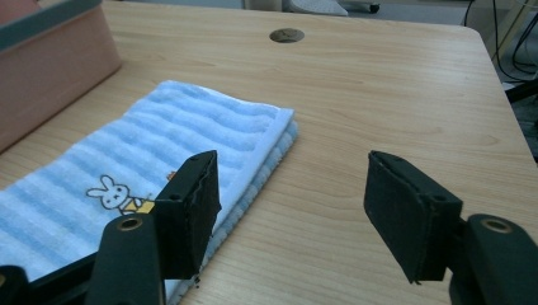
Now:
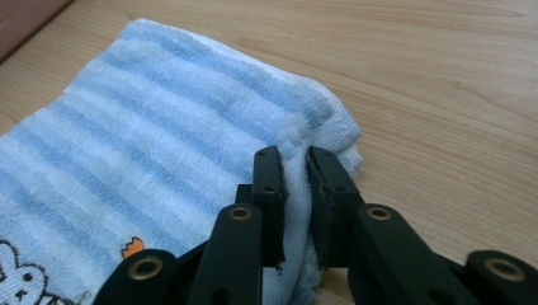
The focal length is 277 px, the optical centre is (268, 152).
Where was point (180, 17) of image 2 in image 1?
[187, 81]
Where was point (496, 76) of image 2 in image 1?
[347, 107]
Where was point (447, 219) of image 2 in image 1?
[319, 160]
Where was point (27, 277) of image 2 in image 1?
[118, 189]
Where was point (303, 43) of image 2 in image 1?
[256, 94]
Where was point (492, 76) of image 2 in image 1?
[345, 107]
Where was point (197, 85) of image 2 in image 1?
[202, 109]
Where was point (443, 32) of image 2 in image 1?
[325, 89]
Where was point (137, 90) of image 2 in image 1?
[169, 111]
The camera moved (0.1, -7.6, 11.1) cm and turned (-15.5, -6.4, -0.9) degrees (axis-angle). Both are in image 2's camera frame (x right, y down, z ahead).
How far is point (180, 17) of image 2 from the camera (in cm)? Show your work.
Same point in image 1: (187, 81)
Lens distortion: small
Without the rotation = (187, 81) rotated by (15.5, 6.4, 0.9) degrees = (214, -5)
Disparity in x = 214 - 180 = 34 px
Pixels from centre = 214 - 268 = -54 px
Depth = (focal length × move right - pixels from centre × move ahead) / disparity = (277 × 0.1 - (-54) × 11.1) / 34 = (27.7 - (-599.4)) / 34 = 627.1 / 34 = 18.4 cm
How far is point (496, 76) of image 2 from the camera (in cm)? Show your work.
Same point in image 1: (347, 107)
Lens distortion: small
Without the rotation = (347, 107) rotated by (15.5, 6.4, 0.9) degrees = (392, 22)
Disparity in x = 392 - 496 = -104 px
Pixels from centre = 392 - 268 = 124 px
Depth = (focal length × move right - pixels from centre × move ahead) / disparity = (277 × 0.1 - 124 × 11.1) / (-104) = (27.7 - 1376.4) / (-104) = -1348.7 / (-104) = 13.0 cm
